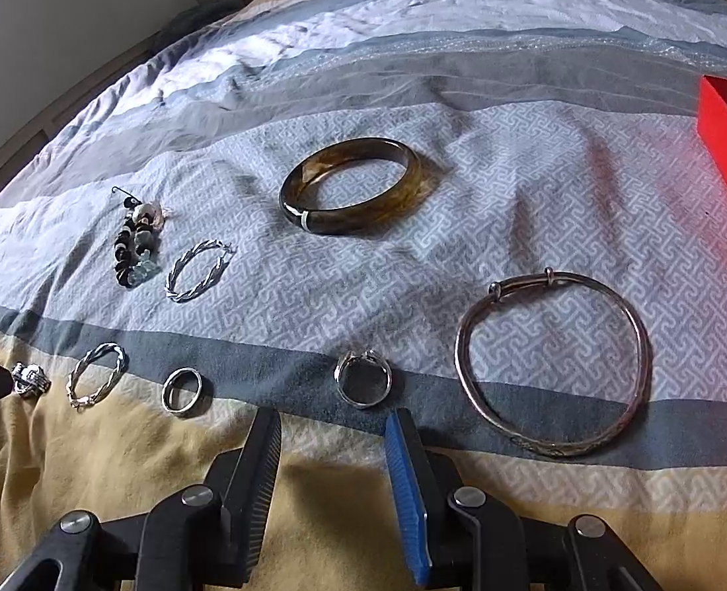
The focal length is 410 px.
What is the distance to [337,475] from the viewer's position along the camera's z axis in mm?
114

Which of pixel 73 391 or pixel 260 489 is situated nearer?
pixel 260 489

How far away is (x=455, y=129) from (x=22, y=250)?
446 millimetres

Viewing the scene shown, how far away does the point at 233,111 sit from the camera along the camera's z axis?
14.16 inches

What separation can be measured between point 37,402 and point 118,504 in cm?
11.4

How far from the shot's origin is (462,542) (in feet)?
0.216

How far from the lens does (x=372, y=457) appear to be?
4.57 inches

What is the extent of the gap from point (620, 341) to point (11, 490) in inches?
11.03

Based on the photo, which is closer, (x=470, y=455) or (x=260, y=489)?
(x=260, y=489)

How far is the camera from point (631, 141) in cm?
17.7

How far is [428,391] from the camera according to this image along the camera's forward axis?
5.03 inches

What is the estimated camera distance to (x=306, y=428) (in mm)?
127

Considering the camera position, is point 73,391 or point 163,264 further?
point 163,264

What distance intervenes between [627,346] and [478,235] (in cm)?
7.4

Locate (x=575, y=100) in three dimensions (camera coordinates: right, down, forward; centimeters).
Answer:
(13.8, -12.6, 21.7)

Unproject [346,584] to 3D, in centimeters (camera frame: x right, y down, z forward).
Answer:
(-0.3, 7.7, 9.0)

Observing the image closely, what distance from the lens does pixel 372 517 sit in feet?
0.335

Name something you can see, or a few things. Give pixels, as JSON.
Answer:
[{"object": "dark bangle", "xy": [354, 186]}, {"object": "ring", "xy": [364, 383]}]
